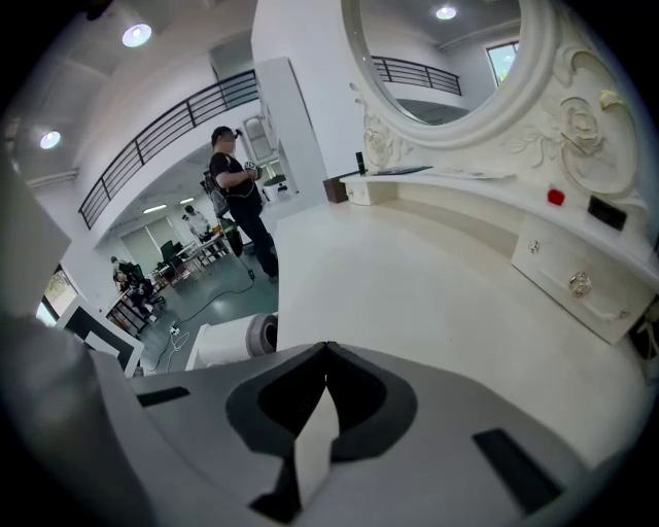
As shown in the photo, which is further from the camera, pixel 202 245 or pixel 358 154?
pixel 202 245

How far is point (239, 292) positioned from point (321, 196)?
1.460 metres

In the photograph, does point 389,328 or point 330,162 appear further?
point 330,162

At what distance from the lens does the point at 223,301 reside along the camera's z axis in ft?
5.554

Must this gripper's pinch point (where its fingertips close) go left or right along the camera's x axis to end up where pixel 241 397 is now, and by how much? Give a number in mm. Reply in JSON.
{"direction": "left", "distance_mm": 28}

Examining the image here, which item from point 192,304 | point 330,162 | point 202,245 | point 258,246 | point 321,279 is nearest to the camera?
point 321,279

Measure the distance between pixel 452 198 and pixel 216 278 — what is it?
301.1 centimetres

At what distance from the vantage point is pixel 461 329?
0.107 m

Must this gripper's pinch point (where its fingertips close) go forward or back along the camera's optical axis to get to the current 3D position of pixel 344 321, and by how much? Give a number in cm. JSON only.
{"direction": "forward", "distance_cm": 5.3}

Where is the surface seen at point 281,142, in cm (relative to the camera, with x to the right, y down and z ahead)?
(-32.7, -89.5, 90.4)

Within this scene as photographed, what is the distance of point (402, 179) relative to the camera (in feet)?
0.878

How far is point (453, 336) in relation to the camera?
10.7 cm

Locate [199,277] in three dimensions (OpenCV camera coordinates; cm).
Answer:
(-267.7, 18.4, 270.8)

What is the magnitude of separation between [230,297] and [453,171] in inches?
83.68

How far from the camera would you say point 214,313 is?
1.539 metres

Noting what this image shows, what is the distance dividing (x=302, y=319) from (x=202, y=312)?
2194 millimetres

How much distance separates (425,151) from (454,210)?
154 mm

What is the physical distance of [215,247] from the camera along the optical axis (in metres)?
3.128

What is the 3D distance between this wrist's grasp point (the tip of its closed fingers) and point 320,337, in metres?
0.049

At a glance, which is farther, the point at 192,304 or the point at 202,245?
the point at 202,245

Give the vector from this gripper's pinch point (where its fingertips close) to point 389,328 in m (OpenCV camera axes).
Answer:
(0.065, 0.004, 0.029)

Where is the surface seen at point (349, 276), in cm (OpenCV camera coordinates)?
(3.0, 1.1, 21.5)

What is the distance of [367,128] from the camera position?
15.85 inches

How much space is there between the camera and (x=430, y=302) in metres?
0.142

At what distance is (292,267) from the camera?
288 mm

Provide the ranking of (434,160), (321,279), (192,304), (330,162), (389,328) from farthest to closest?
1. (192,304)
2. (330,162)
3. (434,160)
4. (321,279)
5. (389,328)

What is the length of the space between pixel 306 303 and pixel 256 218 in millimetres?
1358
